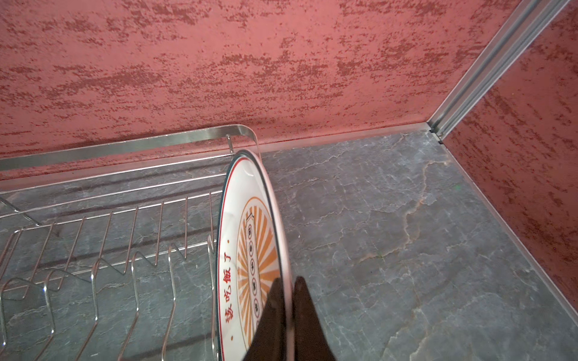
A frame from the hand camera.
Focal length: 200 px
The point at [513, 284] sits 0.25 m from the camera.
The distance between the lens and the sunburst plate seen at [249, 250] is 0.16 m.
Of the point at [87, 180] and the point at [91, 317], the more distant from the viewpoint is the point at [87, 180].
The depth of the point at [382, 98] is 0.35 m.
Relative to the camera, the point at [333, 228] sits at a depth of 0.28 m.
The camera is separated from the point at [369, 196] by 0.31 m.
